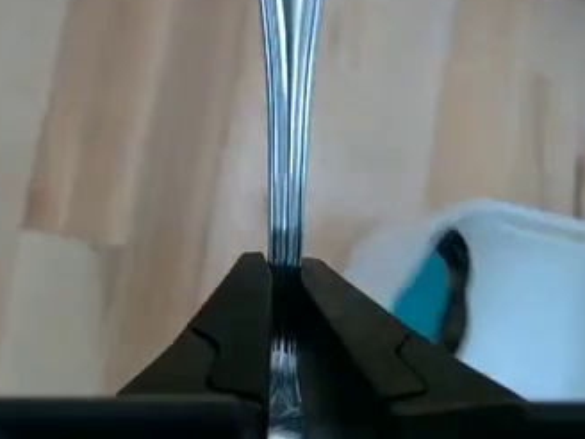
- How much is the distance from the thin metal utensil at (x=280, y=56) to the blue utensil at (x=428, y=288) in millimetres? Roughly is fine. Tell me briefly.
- They're about 192 mm apart.
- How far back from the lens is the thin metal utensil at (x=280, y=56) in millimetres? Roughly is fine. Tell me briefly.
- It's roughly 92 mm from the lens.
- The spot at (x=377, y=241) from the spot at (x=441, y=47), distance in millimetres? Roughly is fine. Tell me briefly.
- Around 98 mm.
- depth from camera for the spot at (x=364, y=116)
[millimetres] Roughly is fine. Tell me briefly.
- Roughly 272 mm.
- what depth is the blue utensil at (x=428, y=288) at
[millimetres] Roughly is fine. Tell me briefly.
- Around 266 mm.
